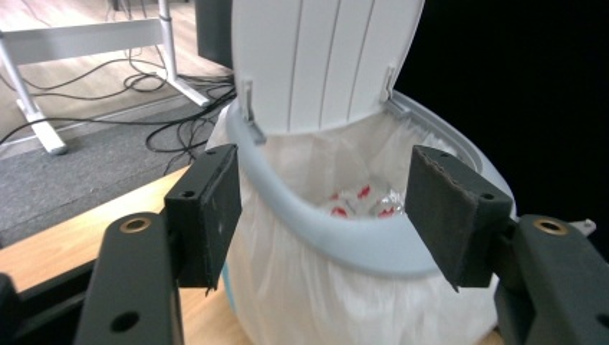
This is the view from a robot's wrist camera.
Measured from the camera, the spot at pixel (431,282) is 167 millimeters away.
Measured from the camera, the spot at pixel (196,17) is 1976 millimeters away.
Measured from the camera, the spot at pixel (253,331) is 249 millimeters away.
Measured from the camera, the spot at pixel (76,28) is 1449 millimeters away.
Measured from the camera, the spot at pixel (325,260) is 160 millimeters away.
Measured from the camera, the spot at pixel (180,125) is 1639 millimeters away.
